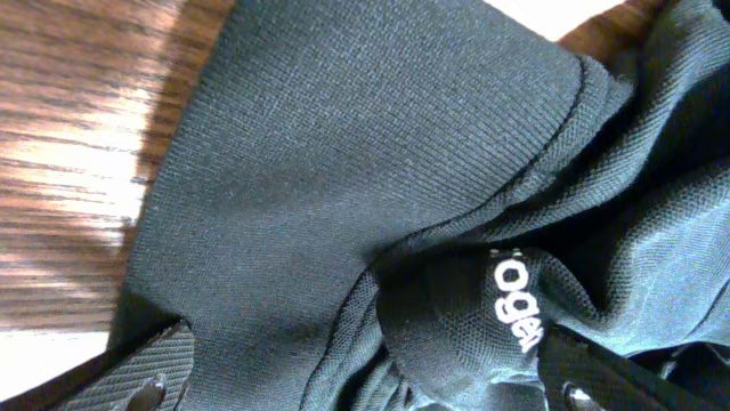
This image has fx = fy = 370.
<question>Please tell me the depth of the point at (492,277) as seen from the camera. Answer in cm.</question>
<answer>The range from the camera to the point at (492,277) is 8.3 centimeters.</answer>
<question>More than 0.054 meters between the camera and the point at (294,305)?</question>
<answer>yes</answer>
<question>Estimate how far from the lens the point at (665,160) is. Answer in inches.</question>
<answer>From where the picture was taken, the point at (665,160) is about 3.3 inches away.</answer>
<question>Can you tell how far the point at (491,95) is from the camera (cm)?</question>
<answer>The camera is separated from the point at (491,95) by 6.7 centimeters.</answer>
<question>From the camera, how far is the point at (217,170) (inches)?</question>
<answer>Seen from the camera, the point at (217,170) lies at a depth of 2.6 inches.</answer>
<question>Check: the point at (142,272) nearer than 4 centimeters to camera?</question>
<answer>no</answer>
